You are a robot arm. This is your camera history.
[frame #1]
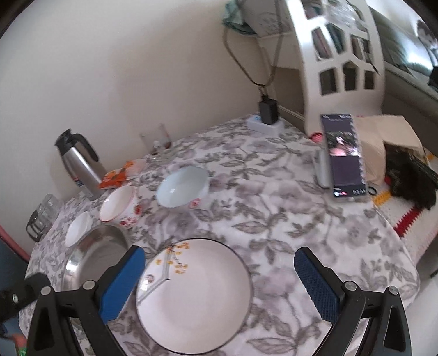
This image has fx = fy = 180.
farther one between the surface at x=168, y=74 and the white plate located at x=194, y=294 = surface at x=168, y=74
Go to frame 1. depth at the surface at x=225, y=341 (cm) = 14
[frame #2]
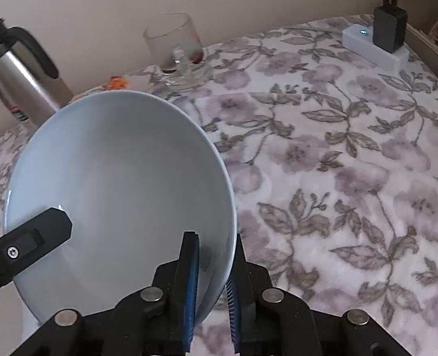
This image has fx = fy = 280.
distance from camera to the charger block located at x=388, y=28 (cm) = 31
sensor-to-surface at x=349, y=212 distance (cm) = 27
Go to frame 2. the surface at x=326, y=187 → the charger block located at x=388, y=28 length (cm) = 26
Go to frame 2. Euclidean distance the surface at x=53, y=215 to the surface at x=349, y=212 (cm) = 27
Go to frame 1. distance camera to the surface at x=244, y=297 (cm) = 20
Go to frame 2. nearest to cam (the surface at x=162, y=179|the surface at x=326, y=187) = surface at x=162, y=179
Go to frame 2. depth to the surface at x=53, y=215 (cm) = 12
